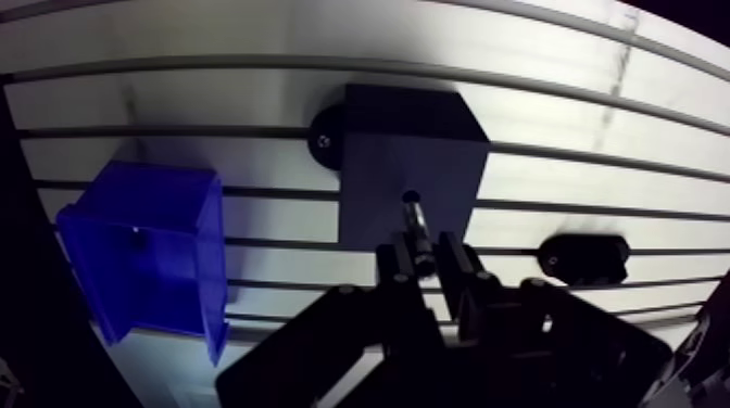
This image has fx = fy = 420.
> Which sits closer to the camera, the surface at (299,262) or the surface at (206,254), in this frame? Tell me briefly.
Pretty sure it's the surface at (206,254).
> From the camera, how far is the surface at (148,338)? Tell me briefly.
Estimated at 15.7 inches.
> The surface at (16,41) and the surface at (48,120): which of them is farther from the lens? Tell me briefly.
The surface at (48,120) is the farther one.
